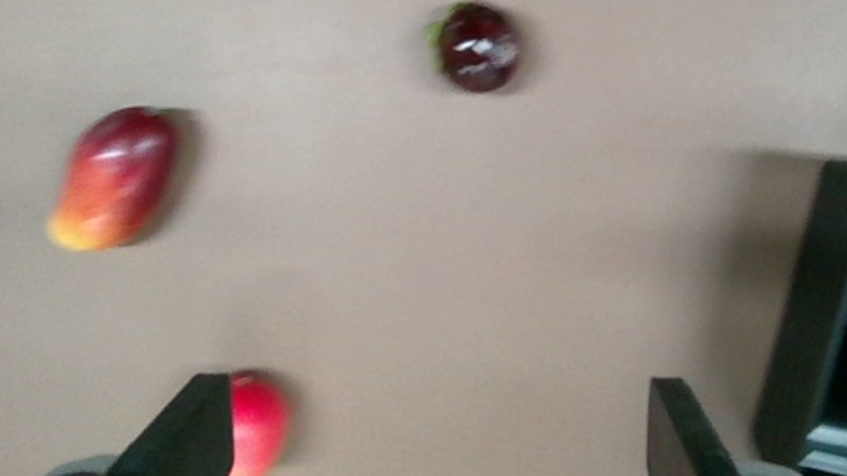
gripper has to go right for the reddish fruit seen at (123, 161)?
No.
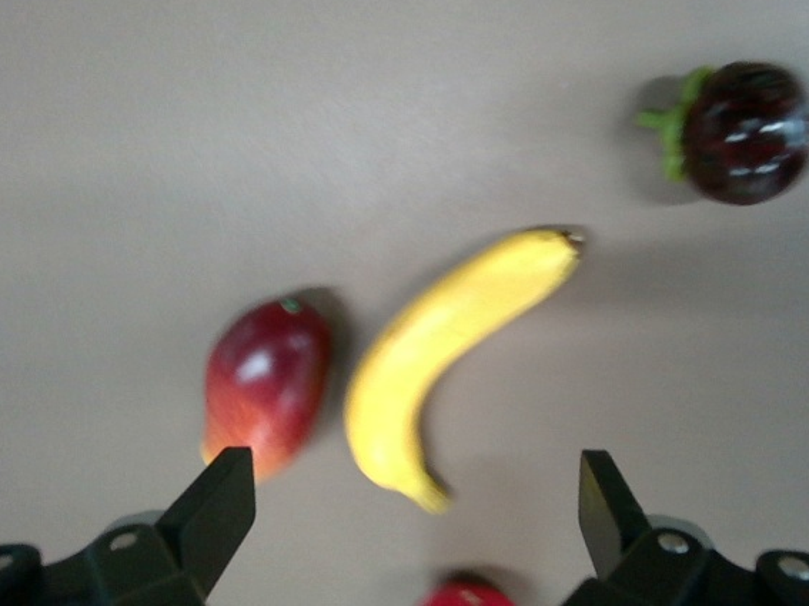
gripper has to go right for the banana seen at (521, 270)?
Yes.
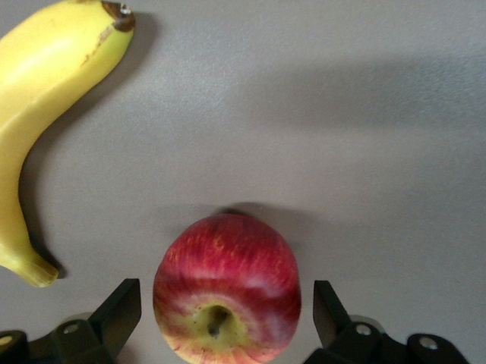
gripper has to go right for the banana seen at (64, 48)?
No.
